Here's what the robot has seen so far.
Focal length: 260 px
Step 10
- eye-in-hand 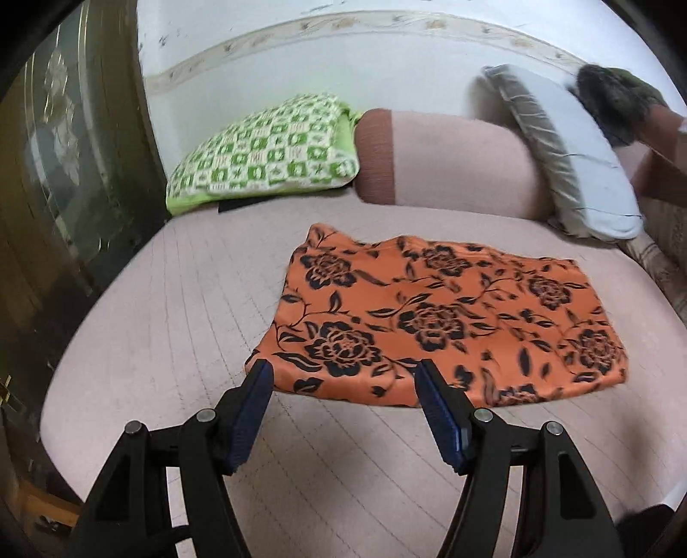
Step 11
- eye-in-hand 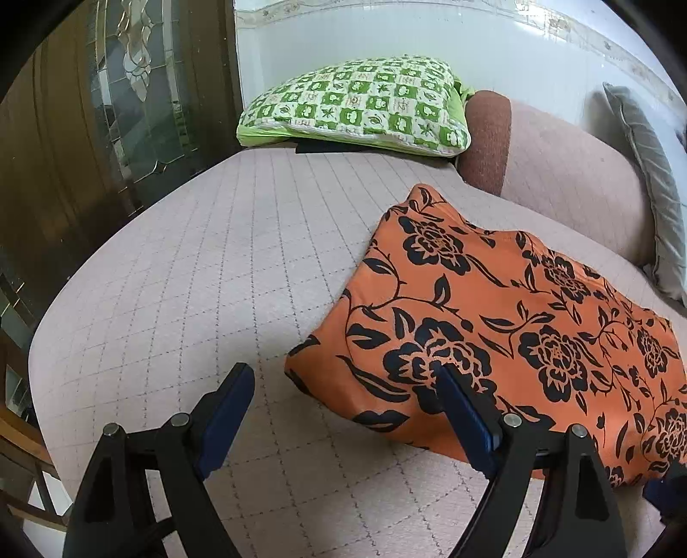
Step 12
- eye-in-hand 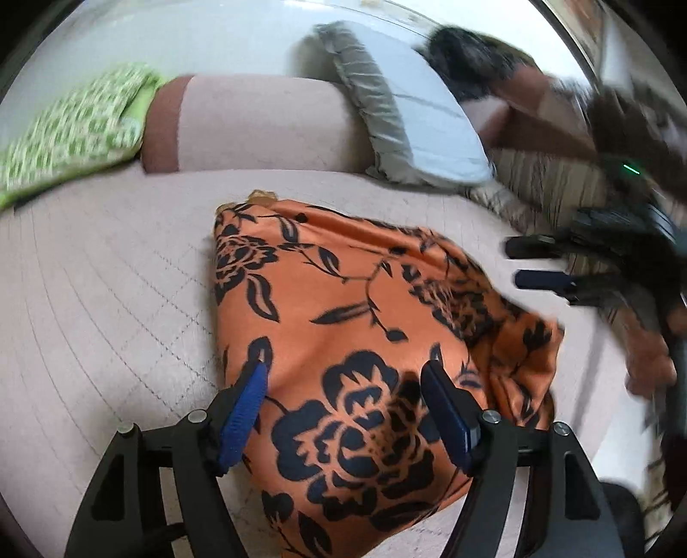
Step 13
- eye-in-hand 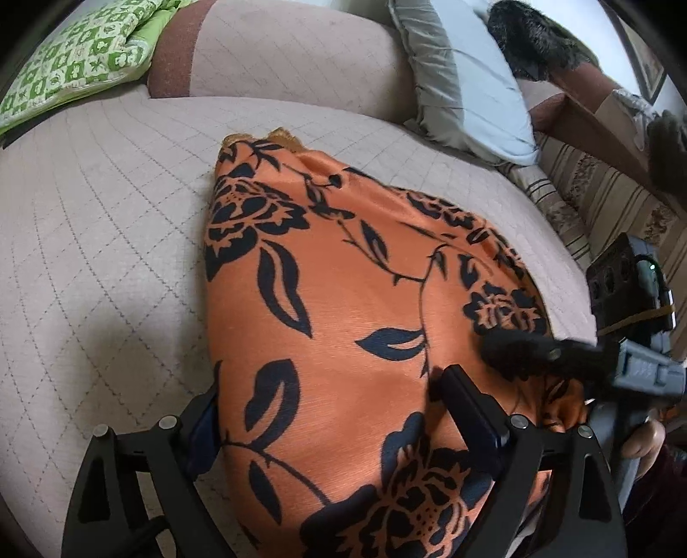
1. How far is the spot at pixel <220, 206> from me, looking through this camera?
roughly 12 cm
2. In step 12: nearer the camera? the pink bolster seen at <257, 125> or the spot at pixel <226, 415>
the spot at pixel <226, 415>
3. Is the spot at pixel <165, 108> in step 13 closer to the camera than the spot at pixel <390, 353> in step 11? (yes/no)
no
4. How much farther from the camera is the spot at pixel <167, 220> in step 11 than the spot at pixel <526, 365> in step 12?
24 cm
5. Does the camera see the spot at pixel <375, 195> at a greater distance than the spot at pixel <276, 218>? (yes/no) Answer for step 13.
yes
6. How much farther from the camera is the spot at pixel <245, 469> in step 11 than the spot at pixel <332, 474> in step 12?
4 cm
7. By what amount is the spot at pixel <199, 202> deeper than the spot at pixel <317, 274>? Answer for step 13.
roughly 7 cm
